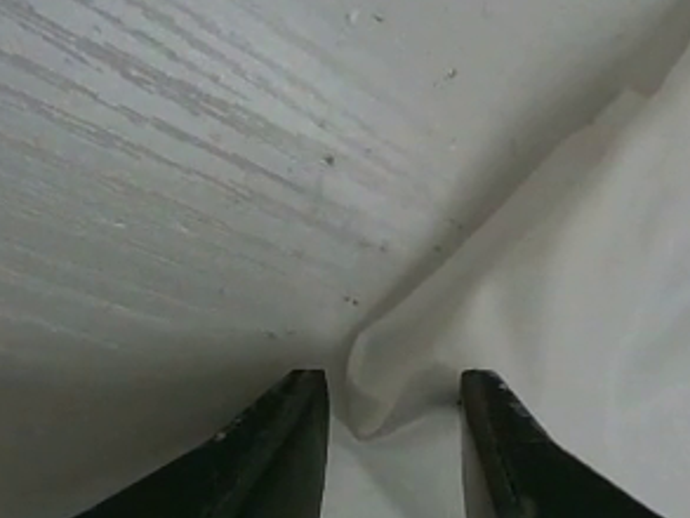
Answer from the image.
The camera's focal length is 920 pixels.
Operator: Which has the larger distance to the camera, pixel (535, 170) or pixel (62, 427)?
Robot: pixel (535, 170)
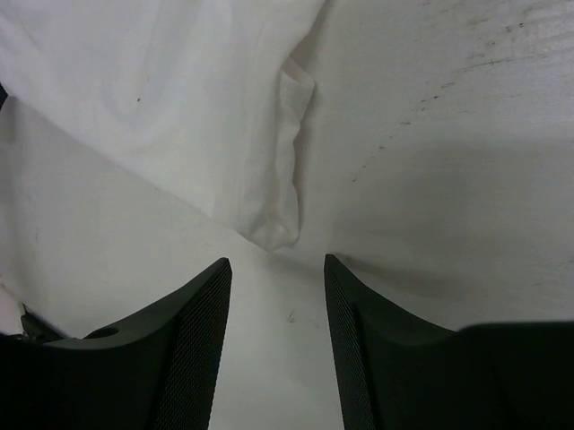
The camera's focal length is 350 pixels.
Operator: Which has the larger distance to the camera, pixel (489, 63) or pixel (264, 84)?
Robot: pixel (264, 84)
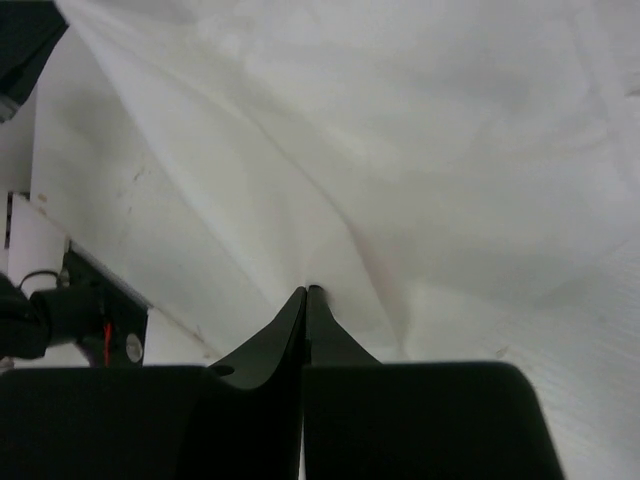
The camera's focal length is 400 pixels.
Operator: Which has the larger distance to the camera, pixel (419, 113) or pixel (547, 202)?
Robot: pixel (419, 113)
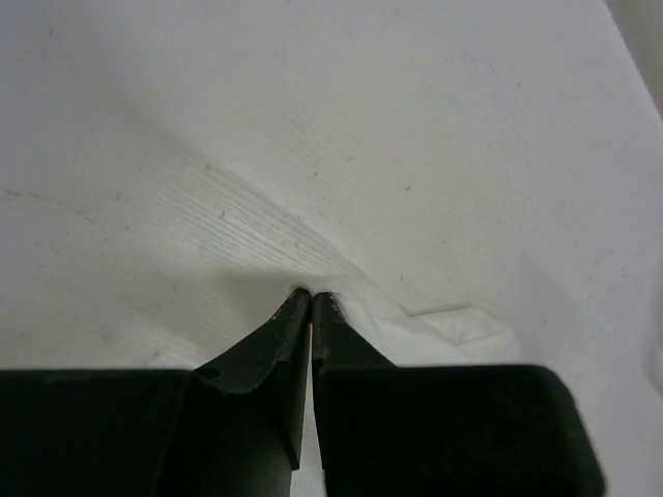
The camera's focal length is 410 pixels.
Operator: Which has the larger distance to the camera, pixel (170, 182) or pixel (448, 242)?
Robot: pixel (448, 242)
